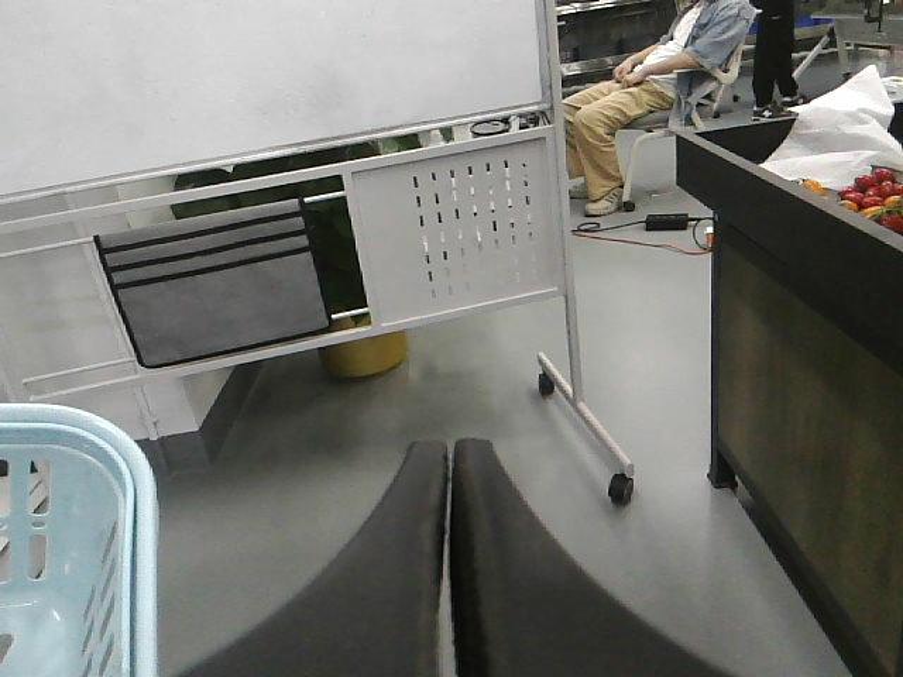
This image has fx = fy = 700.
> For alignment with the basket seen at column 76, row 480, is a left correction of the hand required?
yep
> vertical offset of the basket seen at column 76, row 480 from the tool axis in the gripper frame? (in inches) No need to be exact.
You'd move 4 inches down.
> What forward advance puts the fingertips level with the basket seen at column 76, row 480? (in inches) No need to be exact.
The basket seen at column 76, row 480: 7 inches.
